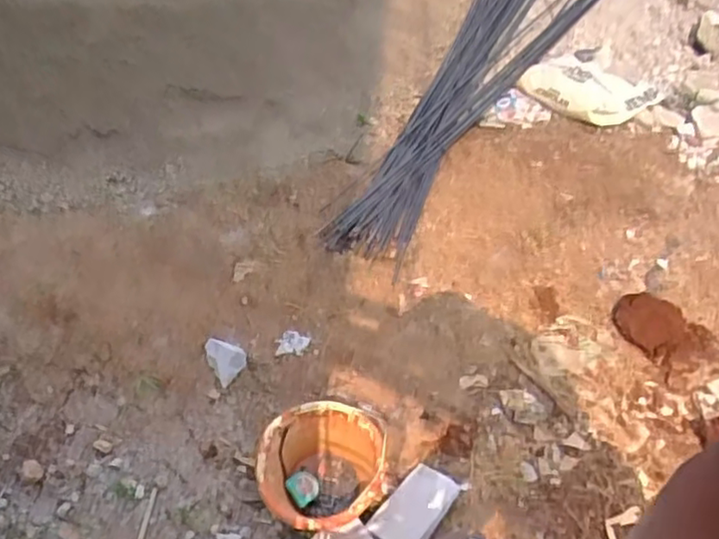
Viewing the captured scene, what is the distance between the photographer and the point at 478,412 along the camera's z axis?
159.2 cm

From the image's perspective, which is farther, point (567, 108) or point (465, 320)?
point (567, 108)

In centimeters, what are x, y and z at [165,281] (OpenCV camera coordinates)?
(-52.7, 3.3, 179.8)

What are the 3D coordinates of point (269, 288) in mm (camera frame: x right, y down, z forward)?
(-239, 50, 1778)

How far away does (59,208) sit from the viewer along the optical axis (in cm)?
209.1

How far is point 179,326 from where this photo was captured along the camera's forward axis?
1710 mm

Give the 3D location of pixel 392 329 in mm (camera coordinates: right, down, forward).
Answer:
(80, 152, 1734)

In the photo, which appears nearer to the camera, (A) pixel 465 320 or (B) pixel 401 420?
(B) pixel 401 420

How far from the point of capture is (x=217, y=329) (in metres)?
1.723

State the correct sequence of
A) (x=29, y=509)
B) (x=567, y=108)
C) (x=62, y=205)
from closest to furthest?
(x=29, y=509) → (x=62, y=205) → (x=567, y=108)

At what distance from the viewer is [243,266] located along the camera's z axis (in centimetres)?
181.1

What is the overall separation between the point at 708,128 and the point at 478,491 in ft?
4.900

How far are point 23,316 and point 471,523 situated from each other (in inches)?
47.36

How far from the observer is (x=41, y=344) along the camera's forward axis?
166.3 centimetres

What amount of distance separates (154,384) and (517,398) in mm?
870

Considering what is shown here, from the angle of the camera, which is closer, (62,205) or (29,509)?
(29,509)

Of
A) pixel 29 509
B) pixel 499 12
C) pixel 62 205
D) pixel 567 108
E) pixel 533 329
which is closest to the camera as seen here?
pixel 29 509

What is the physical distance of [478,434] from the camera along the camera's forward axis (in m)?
1.562

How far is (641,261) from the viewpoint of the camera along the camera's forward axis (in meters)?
1.879

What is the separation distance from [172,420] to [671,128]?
185.6cm

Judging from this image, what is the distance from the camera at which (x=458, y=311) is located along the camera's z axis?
1755 millimetres

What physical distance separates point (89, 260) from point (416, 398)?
3.251 ft

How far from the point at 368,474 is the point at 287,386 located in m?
0.321
